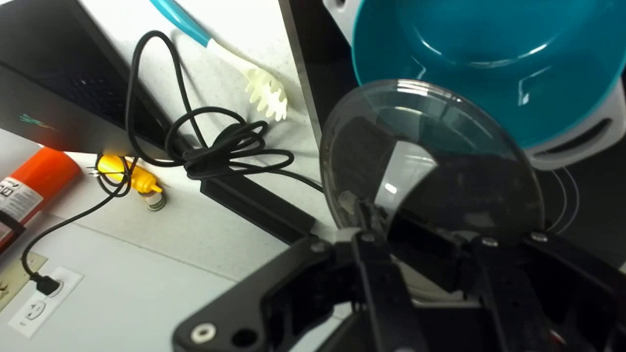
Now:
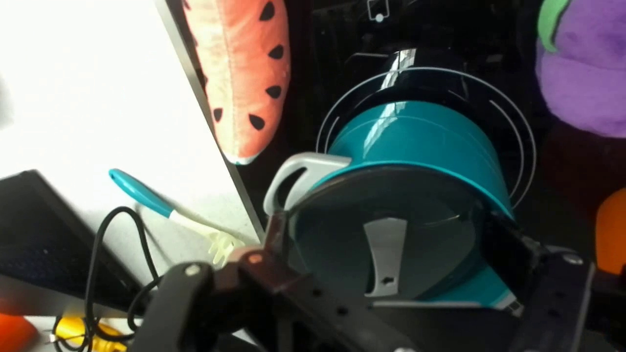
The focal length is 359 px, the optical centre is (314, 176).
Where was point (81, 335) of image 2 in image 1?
[120, 172]
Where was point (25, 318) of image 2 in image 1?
[69, 154]
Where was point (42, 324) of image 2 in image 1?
[85, 162]
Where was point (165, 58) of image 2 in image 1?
out of view
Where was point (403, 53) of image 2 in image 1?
out of view
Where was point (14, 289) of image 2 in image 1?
[57, 112]
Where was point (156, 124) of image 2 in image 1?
out of view
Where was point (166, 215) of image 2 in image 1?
[204, 44]
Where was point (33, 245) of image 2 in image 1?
[71, 75]
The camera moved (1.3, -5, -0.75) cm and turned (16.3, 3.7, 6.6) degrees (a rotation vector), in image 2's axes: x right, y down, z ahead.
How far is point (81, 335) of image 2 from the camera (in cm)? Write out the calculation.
In image 1: (120, 172)
Lens distortion: small
With the camera's turn undone = (120, 172) rotated by (-16.3, -3.7, -6.6) degrees = (85, 305)
Disparity in y = 305 − 335 = -30 px
Pixels from centre = 305 − 176 = 129 px
Depth = (focal length × move down − pixels from centre × move ahead) / disparity = (359 × (-5) − 129 × (-0.75)) / (-30) = (-1795 − (-96.75)) / (-30) = -1698.25 / (-30) = 56.6 cm
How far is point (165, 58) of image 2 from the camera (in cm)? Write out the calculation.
In image 1: out of view, so can't triangulate
Estimated depth ≈ 25.6 cm
